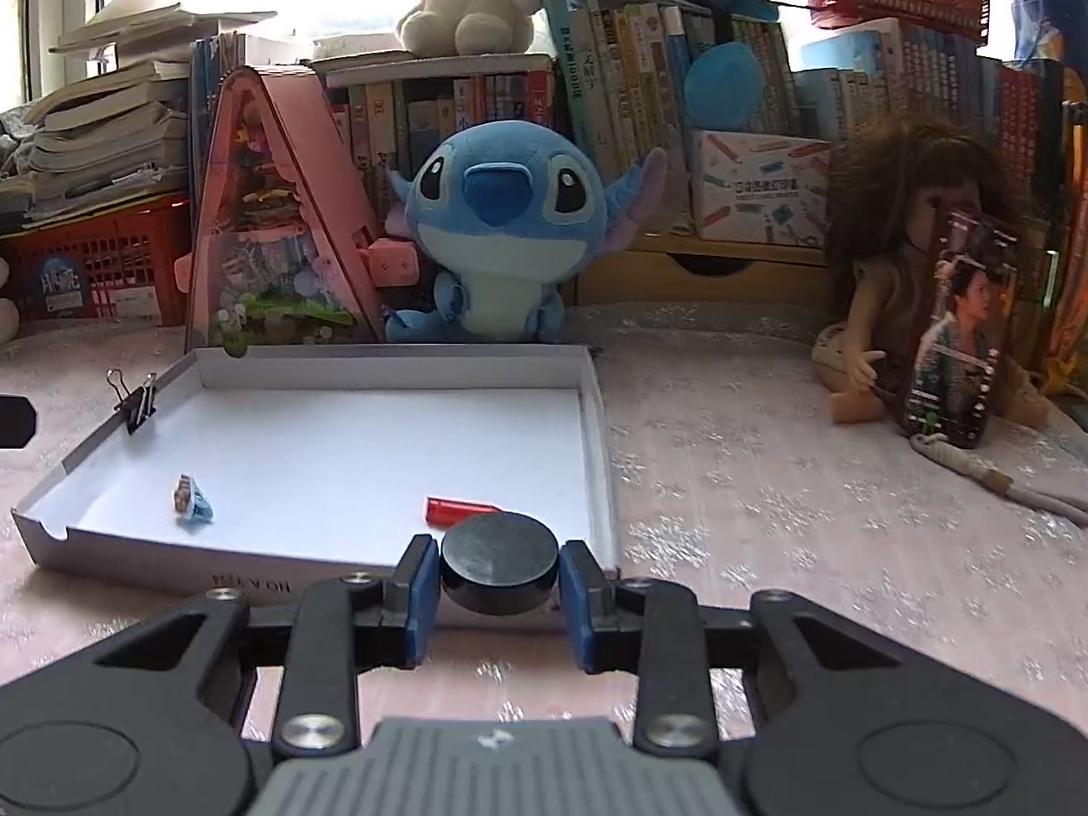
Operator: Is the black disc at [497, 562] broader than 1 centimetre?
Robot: yes
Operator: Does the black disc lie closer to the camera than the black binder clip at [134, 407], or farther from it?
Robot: closer
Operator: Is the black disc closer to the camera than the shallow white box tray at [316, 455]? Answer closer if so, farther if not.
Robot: closer
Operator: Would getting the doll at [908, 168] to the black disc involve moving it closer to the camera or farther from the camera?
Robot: closer
